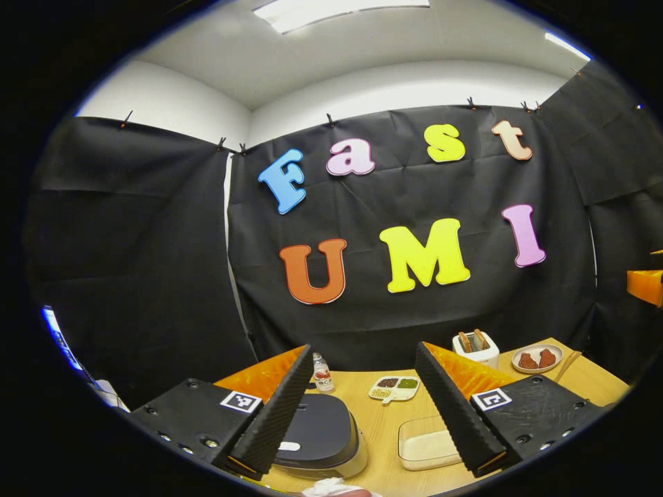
- How far off is the spot at pixel 475,170 from whoever took this picture?
A. 154.8 cm
B. 72.0 cm
- B.
- Which one is more distant from the lens: the spot at pixel 277,257 or the spot at pixel 233,109?
A. the spot at pixel 233,109
B. the spot at pixel 277,257
- A.
- What distance separates the spot at pixel 370,259 from the camera?
A. 161.6 cm
B. 310.1 cm
C. 84.2 cm
- C.
- Can you tell how far the spot at pixel 331,214 is from the camera?
A. 93.6 cm
B. 29.6 cm
C. 52.6 cm
D. 16.6 cm
- A.
- Along the viewing direction, how far away is the spot at pixel 444,99?
A. 147.5 cm
B. 54.8 cm
C. 241.9 cm
D. 89.9 cm
- D.
- Need depth of the spot at pixel 397,161 from the camera.
A. 86.2 cm
B. 134.3 cm
C. 35.6 cm
D. 55.4 cm
- A.
